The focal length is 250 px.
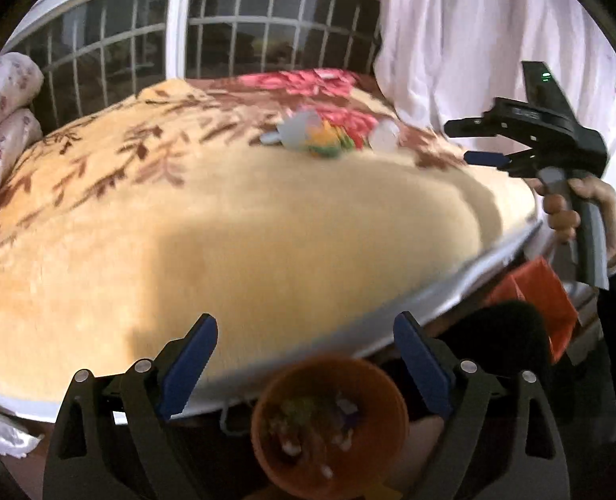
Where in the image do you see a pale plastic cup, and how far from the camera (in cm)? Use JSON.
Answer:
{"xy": [299, 131], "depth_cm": 28.8}

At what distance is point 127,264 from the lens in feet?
0.42

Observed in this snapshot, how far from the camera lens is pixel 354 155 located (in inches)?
12.67

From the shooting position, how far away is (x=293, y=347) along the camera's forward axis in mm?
150

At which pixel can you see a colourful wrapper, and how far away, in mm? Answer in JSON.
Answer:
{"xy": [329, 143], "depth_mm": 297}

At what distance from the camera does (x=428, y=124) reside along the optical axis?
0.56 metres

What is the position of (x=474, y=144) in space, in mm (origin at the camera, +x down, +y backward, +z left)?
(-304, -539, -478)

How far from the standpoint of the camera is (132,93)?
0.51 metres

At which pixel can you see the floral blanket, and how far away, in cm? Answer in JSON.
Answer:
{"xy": [265, 232], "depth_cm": 16.4}

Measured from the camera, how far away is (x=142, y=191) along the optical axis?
0.20 m

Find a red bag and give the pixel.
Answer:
[544, 296]

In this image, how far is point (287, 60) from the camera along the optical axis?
66.5 cm

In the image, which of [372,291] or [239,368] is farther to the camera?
[372,291]

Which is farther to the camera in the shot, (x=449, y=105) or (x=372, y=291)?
(x=449, y=105)

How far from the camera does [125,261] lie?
131 millimetres

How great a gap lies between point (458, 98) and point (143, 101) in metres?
0.83

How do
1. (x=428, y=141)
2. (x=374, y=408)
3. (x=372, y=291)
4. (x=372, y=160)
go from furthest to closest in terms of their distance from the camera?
(x=428, y=141) > (x=374, y=408) > (x=372, y=160) > (x=372, y=291)

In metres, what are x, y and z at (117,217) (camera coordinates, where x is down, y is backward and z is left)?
(-0.028, -0.159, 0.160)

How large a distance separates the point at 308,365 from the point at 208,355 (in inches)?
10.87

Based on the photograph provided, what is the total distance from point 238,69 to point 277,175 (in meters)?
0.69

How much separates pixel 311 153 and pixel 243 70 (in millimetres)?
620

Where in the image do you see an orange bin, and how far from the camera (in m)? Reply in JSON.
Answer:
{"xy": [329, 428], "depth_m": 0.406}
